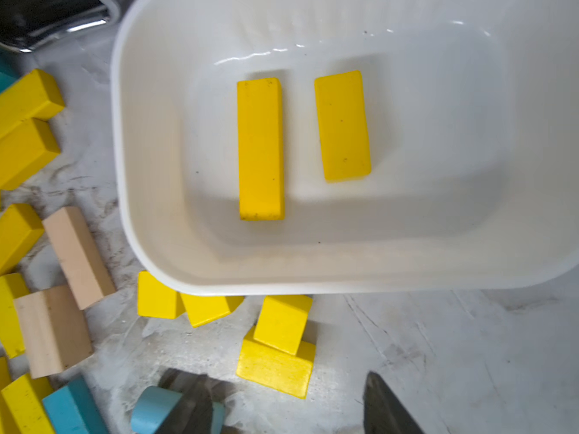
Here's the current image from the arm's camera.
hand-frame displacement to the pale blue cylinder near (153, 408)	left: 0.098 m / down: 0.115 m / forward: 0.068 m
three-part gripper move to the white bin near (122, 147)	left: 0.093 m / up: 0.052 m / forward: 0.098 m
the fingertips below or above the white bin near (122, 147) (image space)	below
